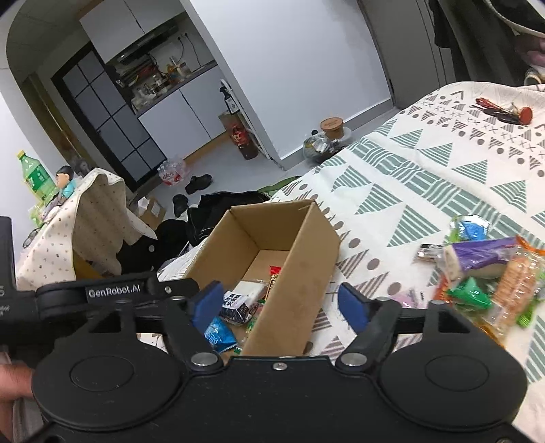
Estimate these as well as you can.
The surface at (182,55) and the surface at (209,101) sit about 0.78 meters from each other.
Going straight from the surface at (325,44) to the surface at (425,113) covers 1.04 meters.
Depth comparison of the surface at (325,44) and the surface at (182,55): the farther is the surface at (182,55).
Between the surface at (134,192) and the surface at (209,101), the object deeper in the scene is the surface at (134,192).
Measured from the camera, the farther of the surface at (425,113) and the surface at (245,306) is the surface at (425,113).
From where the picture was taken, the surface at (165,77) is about 2.11 meters away.
